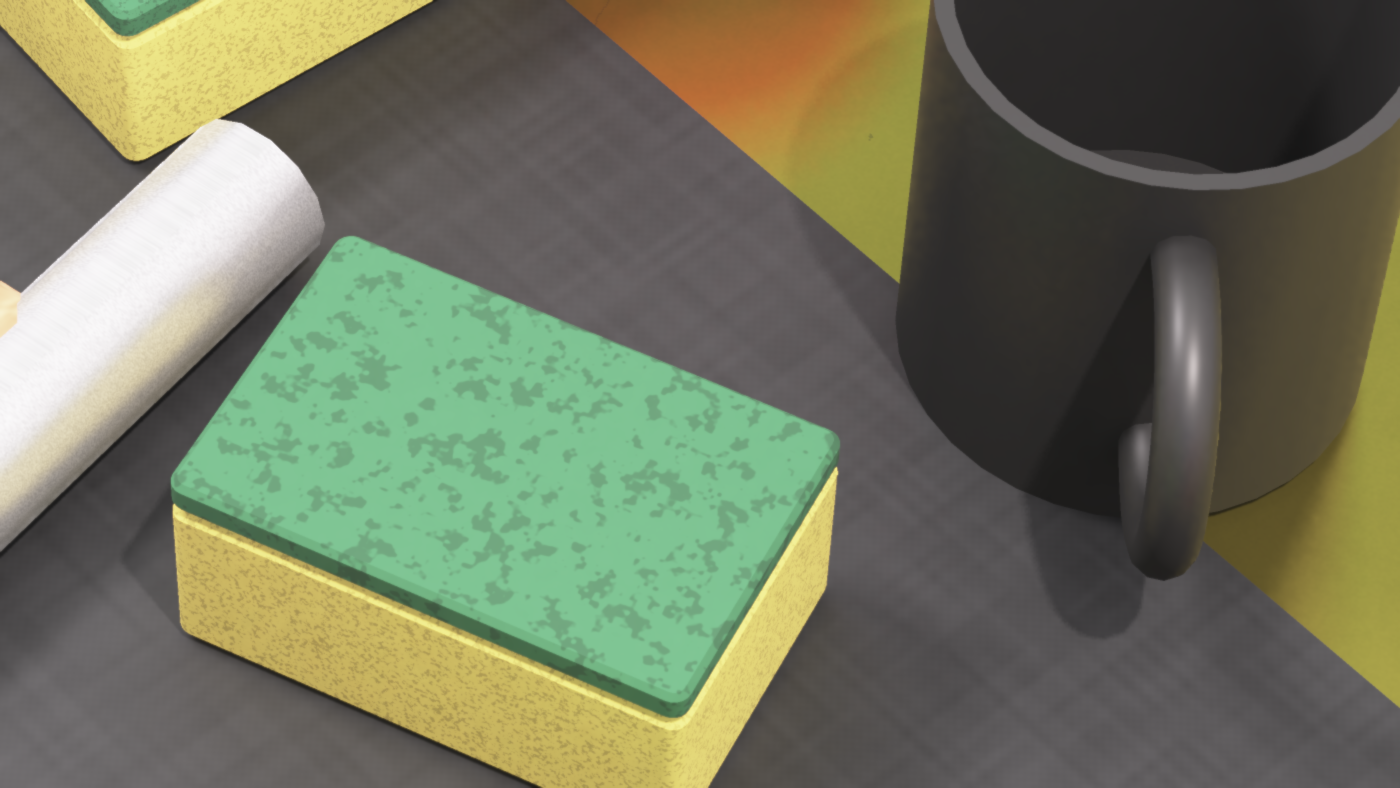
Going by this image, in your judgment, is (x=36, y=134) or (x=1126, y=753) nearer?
(x=1126, y=753)

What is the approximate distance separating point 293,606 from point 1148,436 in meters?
0.134

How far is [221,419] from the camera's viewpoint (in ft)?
2.522

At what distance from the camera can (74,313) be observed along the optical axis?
2.612ft

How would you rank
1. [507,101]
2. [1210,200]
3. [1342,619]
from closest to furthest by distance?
[1210,200]
[1342,619]
[507,101]

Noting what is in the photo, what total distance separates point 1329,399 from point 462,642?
149 mm

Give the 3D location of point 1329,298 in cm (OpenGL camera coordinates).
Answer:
(9.6, 1.5, -78.2)

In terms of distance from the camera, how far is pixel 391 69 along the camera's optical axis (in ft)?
2.837

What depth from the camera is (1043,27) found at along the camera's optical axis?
82.5 cm

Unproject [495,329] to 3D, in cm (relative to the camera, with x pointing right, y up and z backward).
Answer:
(-3.1, 1.0, -78.1)

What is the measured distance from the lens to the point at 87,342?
794 mm

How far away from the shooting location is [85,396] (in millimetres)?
793

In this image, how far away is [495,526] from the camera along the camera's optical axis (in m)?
0.759

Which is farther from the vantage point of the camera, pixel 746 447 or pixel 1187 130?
pixel 1187 130

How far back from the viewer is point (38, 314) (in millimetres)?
796

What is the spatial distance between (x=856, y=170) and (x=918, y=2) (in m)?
0.040

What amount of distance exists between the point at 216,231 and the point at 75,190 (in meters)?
0.045
